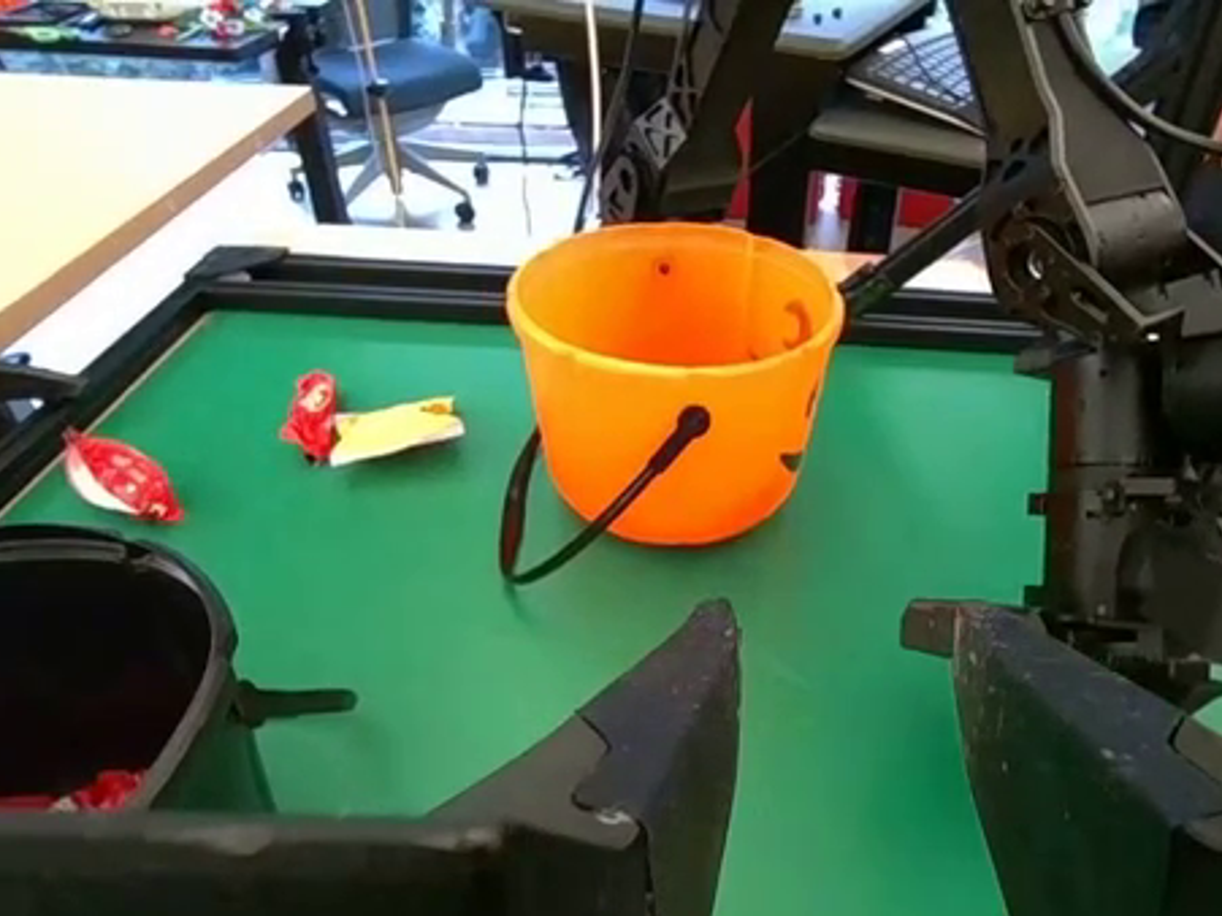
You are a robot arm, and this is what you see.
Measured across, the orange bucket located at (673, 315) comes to 15 centimetres.
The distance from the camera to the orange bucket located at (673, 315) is 56 centimetres.
